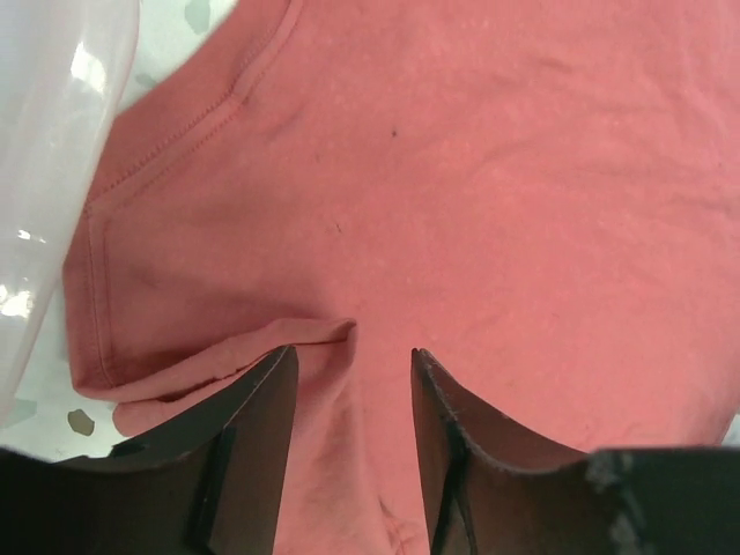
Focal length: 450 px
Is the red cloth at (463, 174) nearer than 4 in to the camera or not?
no

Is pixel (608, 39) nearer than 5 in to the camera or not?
no

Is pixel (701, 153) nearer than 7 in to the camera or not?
no

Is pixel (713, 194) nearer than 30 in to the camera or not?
yes

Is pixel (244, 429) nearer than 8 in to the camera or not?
yes

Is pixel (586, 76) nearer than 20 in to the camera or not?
yes

